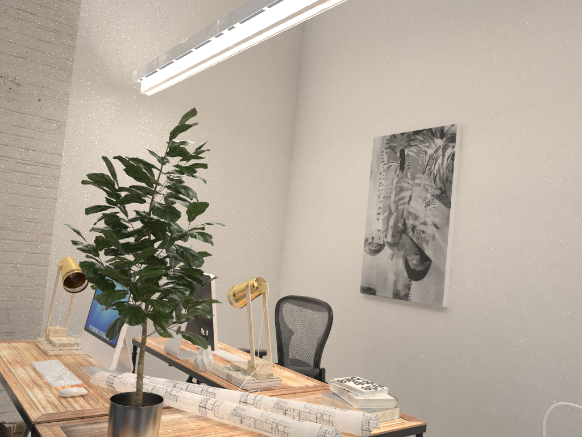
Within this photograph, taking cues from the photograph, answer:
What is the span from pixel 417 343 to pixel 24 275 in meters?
2.66

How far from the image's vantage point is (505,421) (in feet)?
9.35

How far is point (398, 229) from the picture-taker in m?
3.55

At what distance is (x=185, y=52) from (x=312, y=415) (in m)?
2.04

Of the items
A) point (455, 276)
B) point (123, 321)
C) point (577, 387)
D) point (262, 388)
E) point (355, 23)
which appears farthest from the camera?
point (355, 23)

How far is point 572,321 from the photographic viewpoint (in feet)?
8.63

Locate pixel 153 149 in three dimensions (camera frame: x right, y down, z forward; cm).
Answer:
(-107, -59, 390)

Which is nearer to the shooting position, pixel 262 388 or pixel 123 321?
pixel 123 321

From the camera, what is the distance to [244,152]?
4407 mm

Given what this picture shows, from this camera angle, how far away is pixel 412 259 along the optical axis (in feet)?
11.2

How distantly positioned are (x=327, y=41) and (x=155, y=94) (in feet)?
5.30

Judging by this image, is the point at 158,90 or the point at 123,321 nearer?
the point at 123,321

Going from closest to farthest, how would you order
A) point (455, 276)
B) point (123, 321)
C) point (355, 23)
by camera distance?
1. point (123, 321)
2. point (455, 276)
3. point (355, 23)

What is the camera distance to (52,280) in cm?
347

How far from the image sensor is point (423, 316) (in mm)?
3364

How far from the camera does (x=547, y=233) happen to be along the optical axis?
278cm

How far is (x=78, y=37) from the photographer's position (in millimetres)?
3550

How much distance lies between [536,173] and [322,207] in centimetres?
182

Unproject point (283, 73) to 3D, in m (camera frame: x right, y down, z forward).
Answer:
(-0.07, -1.41, 4.65)

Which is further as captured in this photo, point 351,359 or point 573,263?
point 351,359

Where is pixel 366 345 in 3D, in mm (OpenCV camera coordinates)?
(561, 877, 3726)

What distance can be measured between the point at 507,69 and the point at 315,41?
204 cm

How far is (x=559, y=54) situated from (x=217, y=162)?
8.49ft
